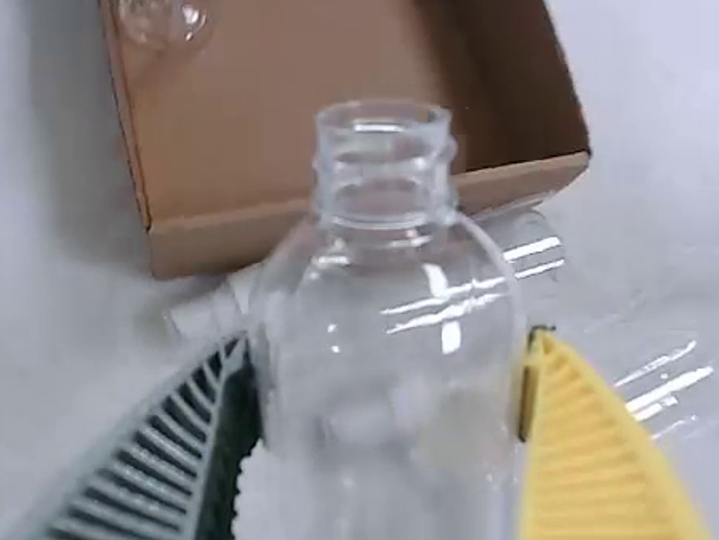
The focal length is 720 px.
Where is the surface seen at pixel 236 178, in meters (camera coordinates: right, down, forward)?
(-0.051, -0.038, 0.297)

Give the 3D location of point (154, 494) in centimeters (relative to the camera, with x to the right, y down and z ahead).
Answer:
(-2.6, 2.9, 9.3)

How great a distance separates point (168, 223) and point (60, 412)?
0.256 ft

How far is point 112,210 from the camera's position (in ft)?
0.892

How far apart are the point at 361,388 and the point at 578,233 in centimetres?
23.0

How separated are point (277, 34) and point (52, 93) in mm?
103

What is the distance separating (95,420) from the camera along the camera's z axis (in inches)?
9.72

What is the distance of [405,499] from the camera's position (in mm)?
124

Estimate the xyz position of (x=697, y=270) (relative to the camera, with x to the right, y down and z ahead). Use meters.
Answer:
(0.152, 0.000, 0.332)

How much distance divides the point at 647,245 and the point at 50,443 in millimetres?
258

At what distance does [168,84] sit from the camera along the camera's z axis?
1.011 ft

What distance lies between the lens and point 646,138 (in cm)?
35.2

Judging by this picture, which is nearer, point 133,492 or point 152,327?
point 133,492

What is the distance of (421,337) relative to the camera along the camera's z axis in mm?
114

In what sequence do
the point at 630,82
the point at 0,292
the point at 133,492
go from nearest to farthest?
the point at 133,492 → the point at 0,292 → the point at 630,82

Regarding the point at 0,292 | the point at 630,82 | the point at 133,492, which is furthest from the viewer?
the point at 630,82

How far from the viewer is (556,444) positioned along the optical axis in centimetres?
10.5

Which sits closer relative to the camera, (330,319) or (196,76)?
(330,319)

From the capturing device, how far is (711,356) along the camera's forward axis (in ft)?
1.036

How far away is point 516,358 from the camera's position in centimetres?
12.1

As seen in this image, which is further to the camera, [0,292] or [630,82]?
[630,82]

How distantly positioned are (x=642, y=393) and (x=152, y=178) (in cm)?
21.8

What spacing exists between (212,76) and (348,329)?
0.228 meters
